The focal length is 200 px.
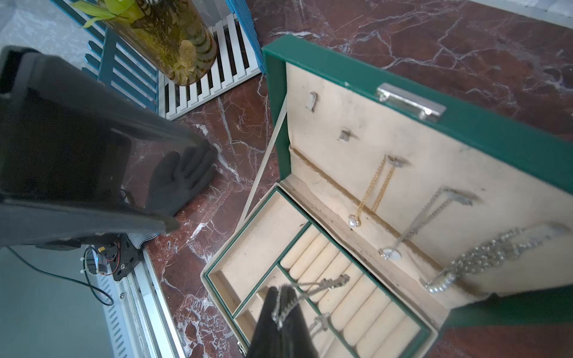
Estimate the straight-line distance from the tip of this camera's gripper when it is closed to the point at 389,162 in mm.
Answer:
117

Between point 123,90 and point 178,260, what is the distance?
1.161ft

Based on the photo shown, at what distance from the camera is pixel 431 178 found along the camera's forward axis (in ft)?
0.443

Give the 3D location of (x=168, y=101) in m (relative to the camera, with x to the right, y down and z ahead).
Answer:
(-0.282, -0.187, 0.510)

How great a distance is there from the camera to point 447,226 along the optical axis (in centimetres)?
14.7

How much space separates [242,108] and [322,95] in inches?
11.79

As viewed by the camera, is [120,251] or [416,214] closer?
[416,214]

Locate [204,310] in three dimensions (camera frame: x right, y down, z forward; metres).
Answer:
(-0.123, 0.198, 0.329)

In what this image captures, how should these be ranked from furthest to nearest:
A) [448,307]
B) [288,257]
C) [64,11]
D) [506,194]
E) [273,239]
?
1. [64,11]
2. [273,239]
3. [288,257]
4. [448,307]
5. [506,194]

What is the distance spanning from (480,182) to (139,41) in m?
0.542

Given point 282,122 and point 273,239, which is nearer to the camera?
point 282,122

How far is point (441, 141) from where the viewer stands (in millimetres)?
117

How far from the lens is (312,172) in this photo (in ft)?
0.781

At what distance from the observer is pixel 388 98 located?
106 millimetres

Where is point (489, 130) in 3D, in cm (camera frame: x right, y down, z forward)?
(9.6, -2.1, 9.2)

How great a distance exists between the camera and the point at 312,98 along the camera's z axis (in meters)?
0.171

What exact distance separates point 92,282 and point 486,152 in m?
0.627

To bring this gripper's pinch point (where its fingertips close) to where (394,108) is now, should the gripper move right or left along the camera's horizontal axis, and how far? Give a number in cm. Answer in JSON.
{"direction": "right", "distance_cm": 6.0}

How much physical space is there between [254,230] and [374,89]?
0.233m

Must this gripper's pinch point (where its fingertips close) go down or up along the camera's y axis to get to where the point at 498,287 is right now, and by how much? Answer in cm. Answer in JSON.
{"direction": "down", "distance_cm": 1.9}

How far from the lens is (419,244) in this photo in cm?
17.9

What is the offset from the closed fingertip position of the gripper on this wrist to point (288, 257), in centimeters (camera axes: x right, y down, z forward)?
(0.9, 4.0, 15.9)

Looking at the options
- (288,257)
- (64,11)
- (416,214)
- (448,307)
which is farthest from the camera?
(64,11)

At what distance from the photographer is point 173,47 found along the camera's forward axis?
1.388ft

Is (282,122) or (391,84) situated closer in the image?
(391,84)

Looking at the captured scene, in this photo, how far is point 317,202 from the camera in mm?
267

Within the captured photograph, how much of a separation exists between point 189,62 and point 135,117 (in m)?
0.421
